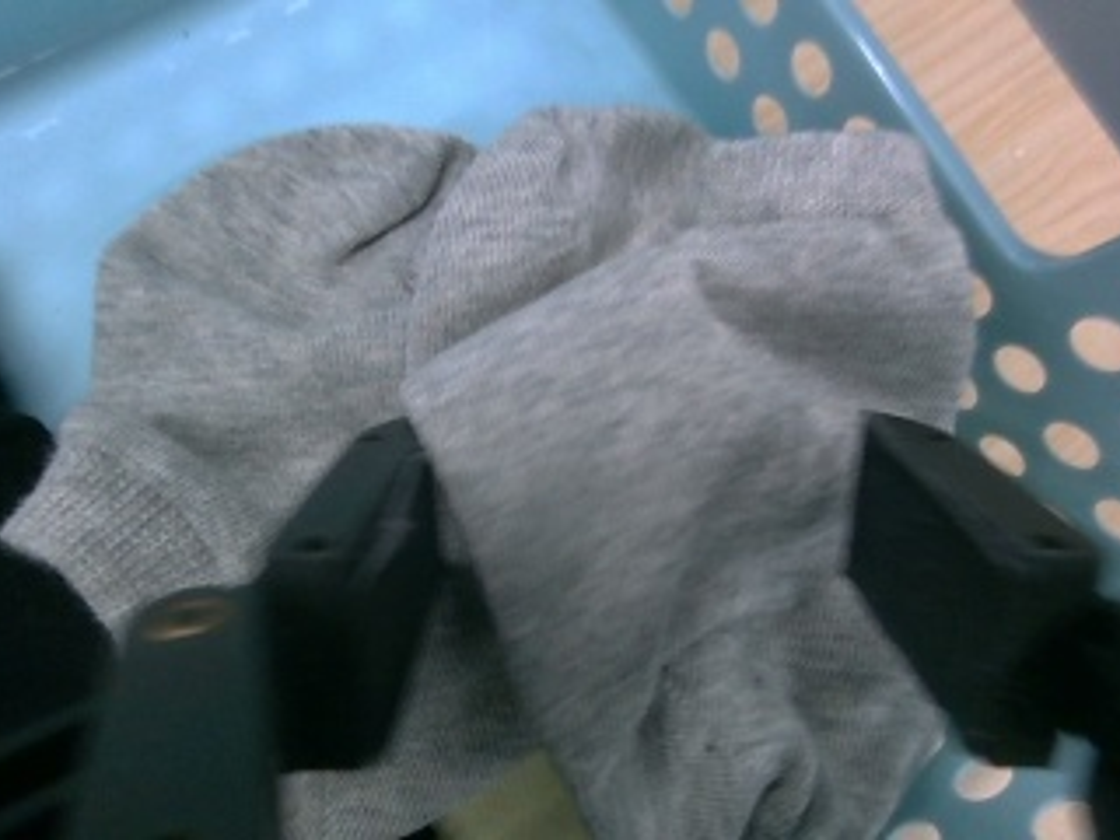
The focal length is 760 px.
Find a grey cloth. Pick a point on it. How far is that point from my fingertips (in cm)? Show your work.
Where the fingertips would meet: at (643, 463), depth ≈ 11.2 cm
Grey cloth: at (631, 299), depth ≈ 8.8 cm
Ahead = object depth - fingertip depth = 8.8 - 11.2 = -2.4 cm
Right of the fingertips ≈ -0.4 cm
Down from the fingertips ≈ -2.1 cm
Total distance = √(ahead² + right² + down²) = √((-2.4)² + (-0.4)² + (-2.1)²) = 3.2 cm
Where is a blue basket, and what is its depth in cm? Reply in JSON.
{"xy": [29, 113], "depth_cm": 13.9}
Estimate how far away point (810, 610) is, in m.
0.095
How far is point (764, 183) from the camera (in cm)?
9.7
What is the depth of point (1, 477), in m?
0.113
